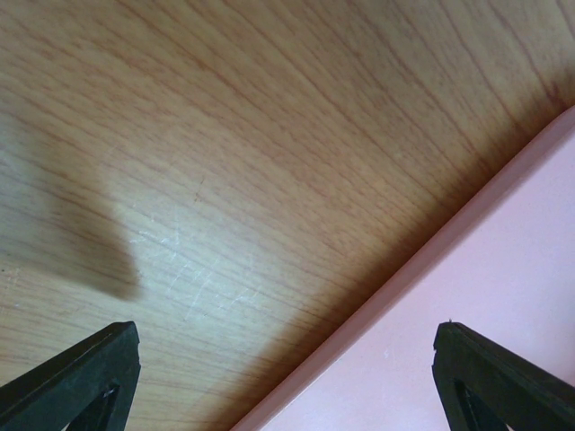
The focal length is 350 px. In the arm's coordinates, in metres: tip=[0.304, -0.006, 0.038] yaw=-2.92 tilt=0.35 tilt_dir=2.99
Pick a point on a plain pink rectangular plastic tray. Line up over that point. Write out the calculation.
Plain pink rectangular plastic tray: at (494, 273)
Going straight down, the gripper lands at: (261, 281)
Error right in the image ≈ 0.103 m
Error up in the image ≈ -0.023 m (measured in the arm's xy plane; from this camera angle, the point appears above the landing spot)
Image right, in the arm's axes = (cos(yaw), sin(yaw)) = (cos(-2.92), sin(-2.92)) = (-0.976, -0.220)
Image up, in the arm's axes = (-sin(yaw), cos(yaw)) = (0.220, -0.976)
Move = error right × image right + error up × image up = 0.103 × (-0.976, -0.220) + (-0.023) × (0.220, -0.976) = (-0.106, 0.000) m
Goal = tip + move = (0.304, -0.006) + (-0.106, 0.000) = (0.198, -0.006) m
Distance to move = √((-0.106)² + 0.000²) = 0.106 m
Lined up already (within 0.02 m)? 0.106 ≥ 0.02, so no
